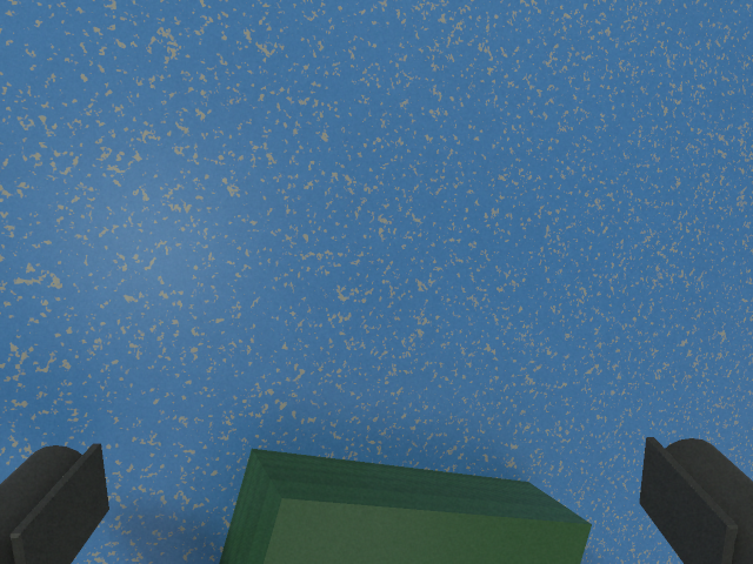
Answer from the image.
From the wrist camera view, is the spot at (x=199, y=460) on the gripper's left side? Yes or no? Yes
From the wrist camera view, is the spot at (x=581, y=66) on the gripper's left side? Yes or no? No
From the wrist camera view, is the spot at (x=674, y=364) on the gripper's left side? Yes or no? No
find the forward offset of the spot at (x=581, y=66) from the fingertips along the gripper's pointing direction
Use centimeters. 8
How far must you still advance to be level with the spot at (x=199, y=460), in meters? 0.02
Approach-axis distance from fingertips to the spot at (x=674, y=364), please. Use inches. 4
